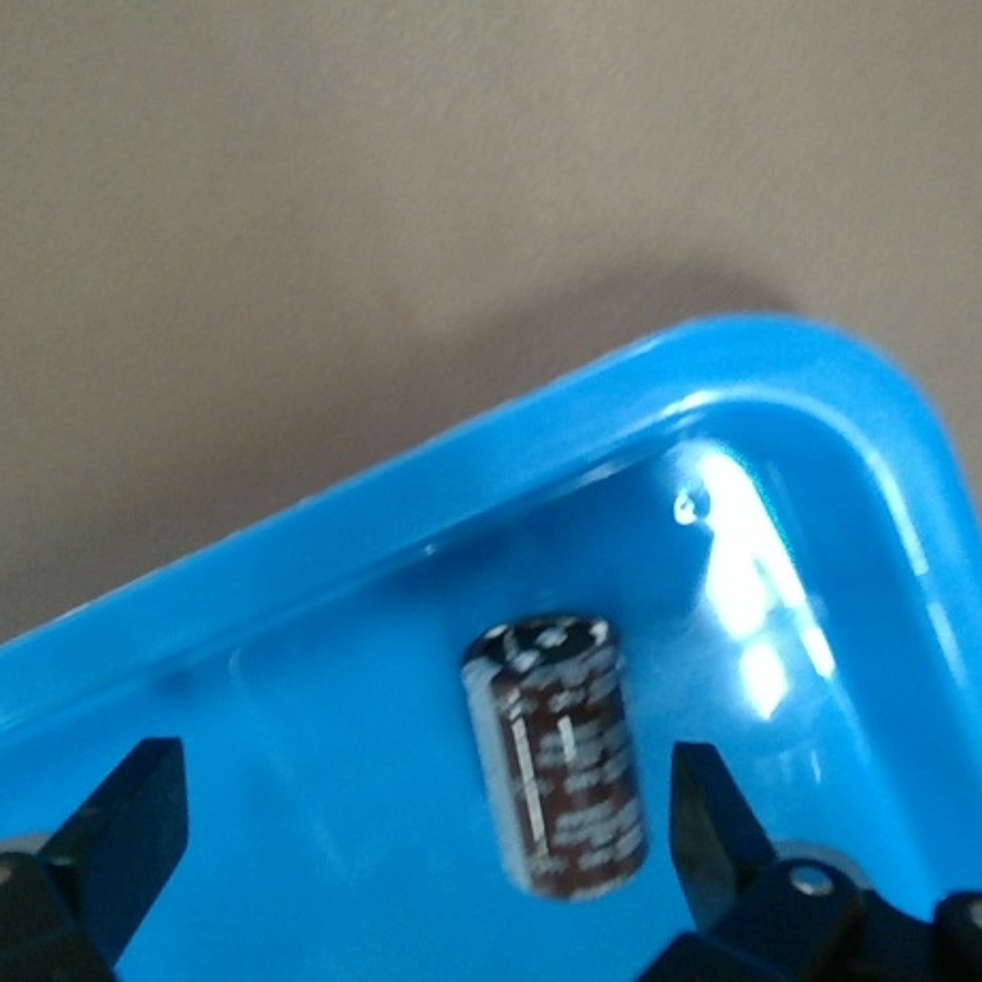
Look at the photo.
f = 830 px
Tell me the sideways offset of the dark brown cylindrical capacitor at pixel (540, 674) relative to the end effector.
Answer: It comes to 2.1cm to the right.
